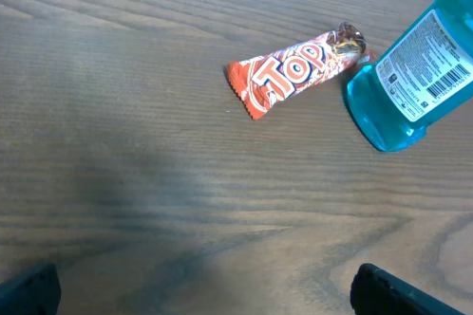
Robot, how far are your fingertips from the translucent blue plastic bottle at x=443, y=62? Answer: 225 mm
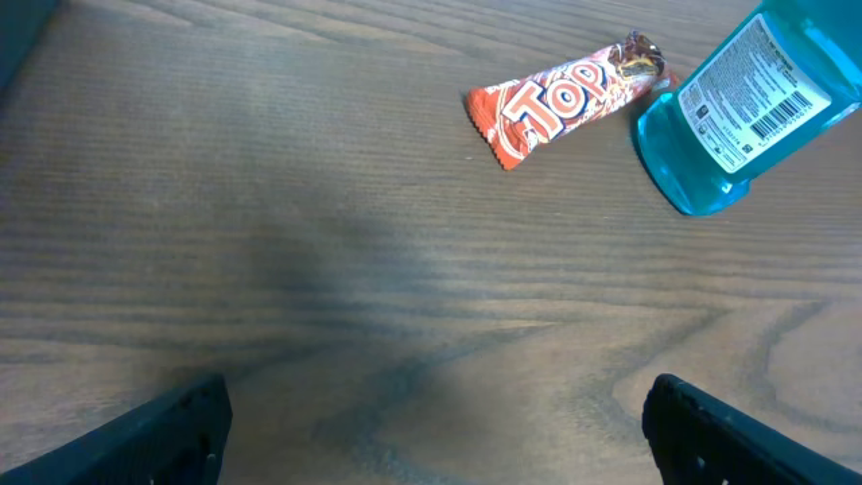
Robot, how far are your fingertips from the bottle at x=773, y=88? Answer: 225 mm
